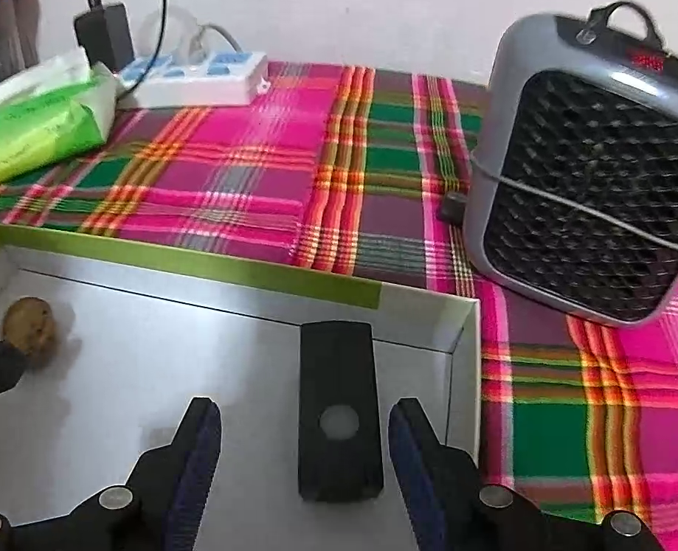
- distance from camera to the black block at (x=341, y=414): 14.4 cm
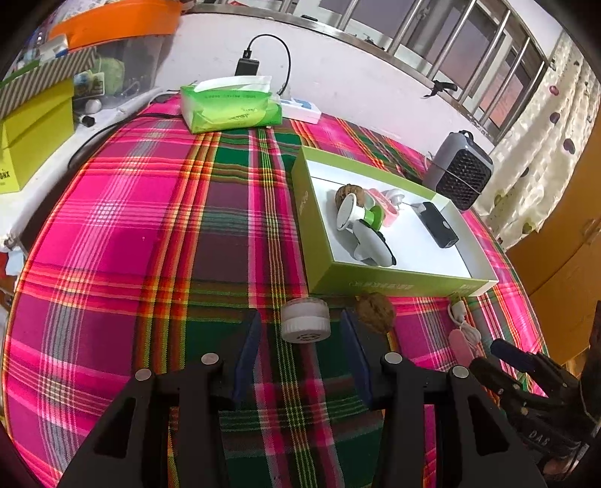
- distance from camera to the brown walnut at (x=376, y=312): 13.5 cm
